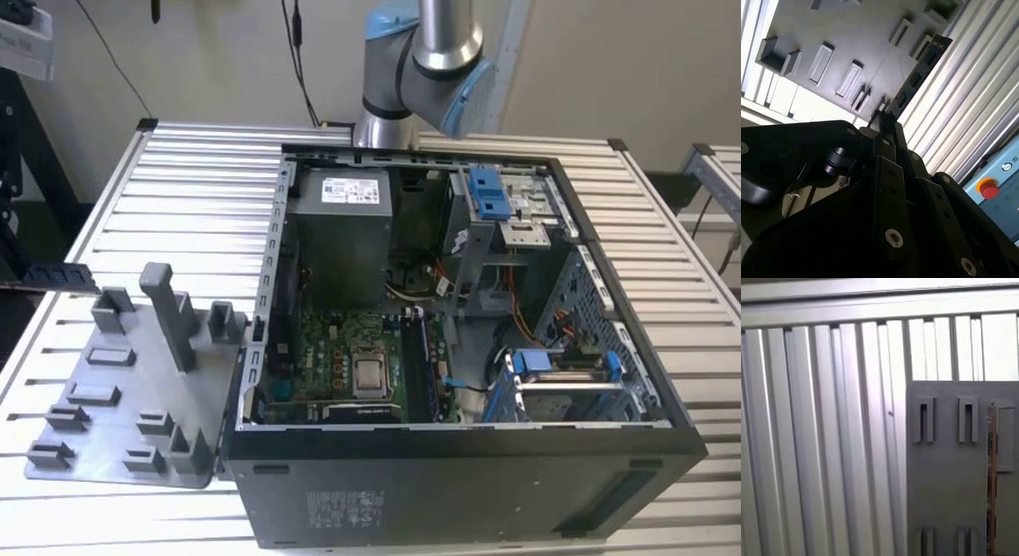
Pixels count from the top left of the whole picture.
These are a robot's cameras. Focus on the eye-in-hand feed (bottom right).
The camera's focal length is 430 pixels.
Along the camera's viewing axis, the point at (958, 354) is thirty-six centimetres out.
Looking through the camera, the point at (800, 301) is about thirty-eight centimetres away.
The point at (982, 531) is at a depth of thirty-five centimetres.
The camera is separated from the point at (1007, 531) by thirty-five centimetres.
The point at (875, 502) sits thirty-eight centimetres from the camera.
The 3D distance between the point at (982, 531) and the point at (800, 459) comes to seventeen centimetres.
